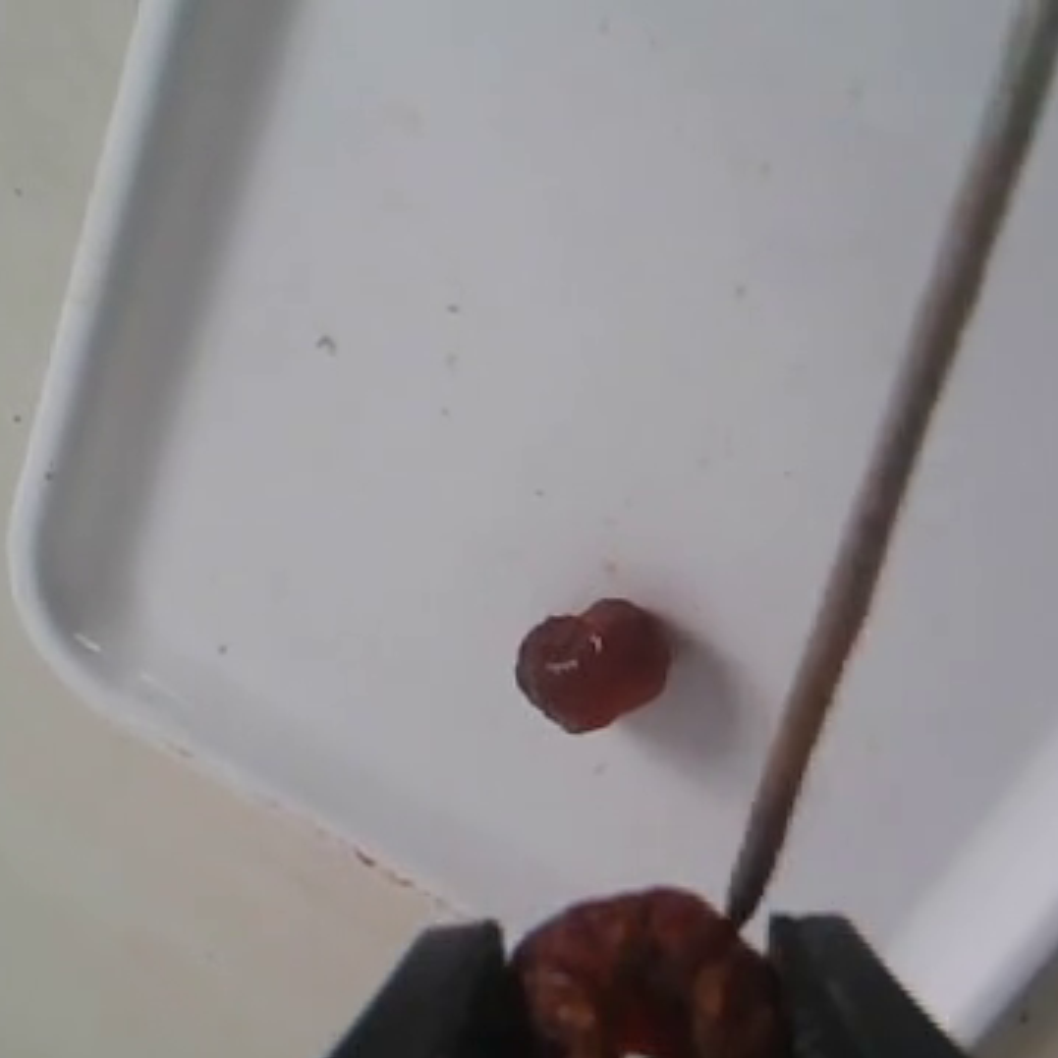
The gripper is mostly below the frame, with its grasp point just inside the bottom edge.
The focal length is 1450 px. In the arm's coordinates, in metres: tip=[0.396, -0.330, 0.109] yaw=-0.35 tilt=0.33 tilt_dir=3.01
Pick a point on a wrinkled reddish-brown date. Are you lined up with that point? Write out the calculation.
Wrinkled reddish-brown date: at (635, 974)
Spot straight below the gripper: (634, 1028)
Error right in the image ≈ 0.002 m
Error up in the image ≈ 0.010 m
Image right, in the arm's axes = (cos(yaw), sin(yaw)) = (cos(-0.35), sin(-0.35)) = (0.939, -0.343)
Image up, in the arm's axes = (-sin(yaw), cos(yaw)) = (0.343, 0.939)
Move = error right × image right + error up × image up = 0.002 × (0.939, -0.343) + 0.010 × (0.343, 0.939) = (0.005, 0.009) m
Target = tip + move = (0.396, -0.330) + (0.005, 0.009) = (0.401, -0.321) m
Length of the move = √(0.005² + 0.009²) = 0.010 m
Lined up (within 0.02 m)? 0.010 < 0.02, so yes
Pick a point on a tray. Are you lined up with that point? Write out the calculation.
Tray: at (484, 316)
Spot straight below the gripper: (634, 1028)
Error right in the image ≈ -0.063 m
Error up in the image ≈ 0.030 m
Image right, in the arm's axes = (cos(yaw), sin(yaw)) = (cos(-0.35), sin(-0.35)) = (0.939, -0.343)
Image up, in the arm's axes = (-sin(yaw), cos(yaw)) = (0.343, 0.939)
Move = error right × image right + error up × image up = -0.063 × (0.939, -0.343) + 0.030 × (0.343, 0.939) = (-0.049, 0.050) m
Target = tip + move = (0.396, -0.330) + (-0.049, 0.050) = (0.347, -0.280) m
Length of the move = √((-0.049)² + 0.050²) = 0.070 m
Lined up (within 0.02 m)? 0.070 ≥ 0.02, so no
